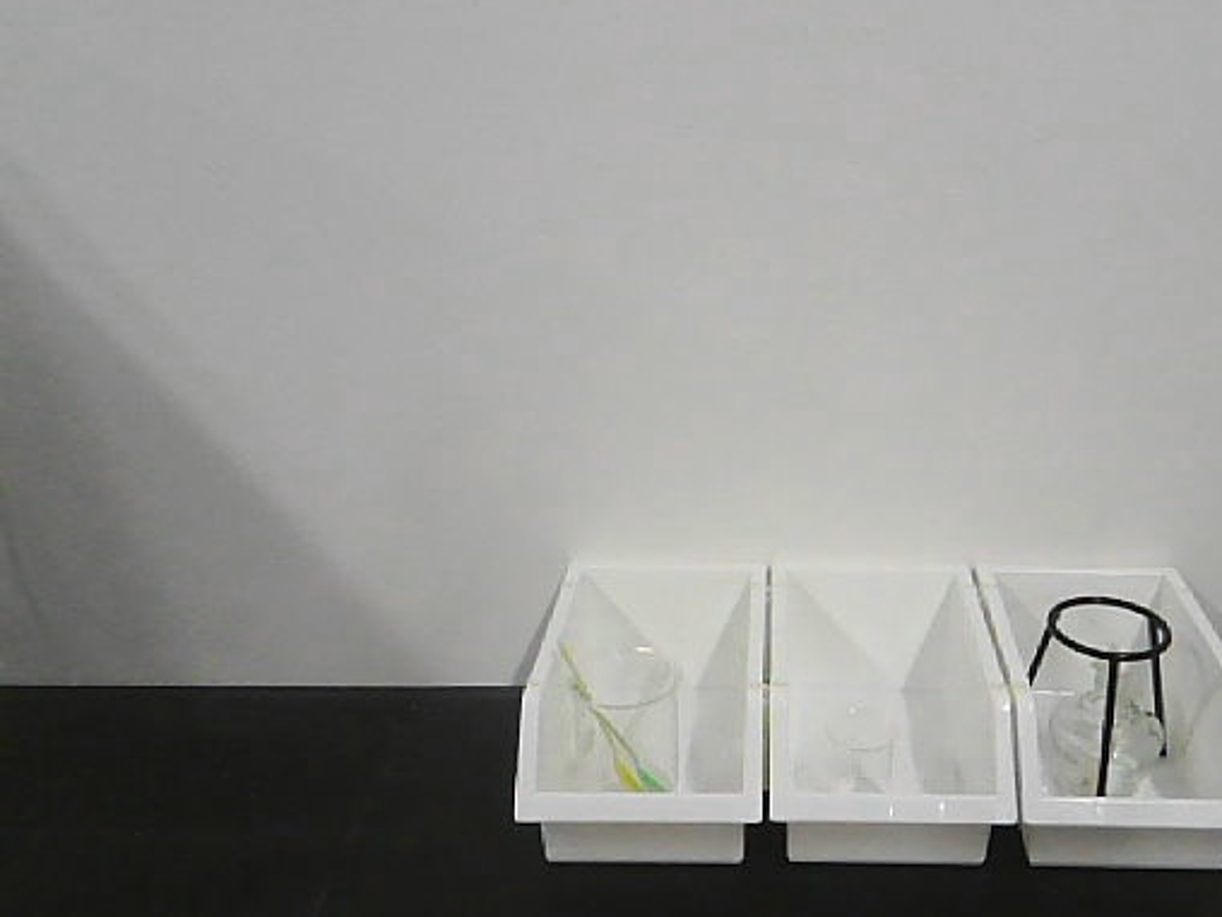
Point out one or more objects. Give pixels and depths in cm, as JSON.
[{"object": "small clear glass beaker", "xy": [857, 752], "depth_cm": 86.7}]
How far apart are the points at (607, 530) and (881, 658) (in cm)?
23.8
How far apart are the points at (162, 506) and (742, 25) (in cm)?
56.1
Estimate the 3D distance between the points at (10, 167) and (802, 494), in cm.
58.5
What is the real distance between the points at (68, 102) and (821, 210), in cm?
50.4
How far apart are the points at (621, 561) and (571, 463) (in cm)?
8.6
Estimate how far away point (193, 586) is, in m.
0.938
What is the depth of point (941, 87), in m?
0.777
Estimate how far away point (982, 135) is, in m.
0.791
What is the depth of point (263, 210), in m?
0.817
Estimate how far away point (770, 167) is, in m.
0.800
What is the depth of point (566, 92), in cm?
78.2
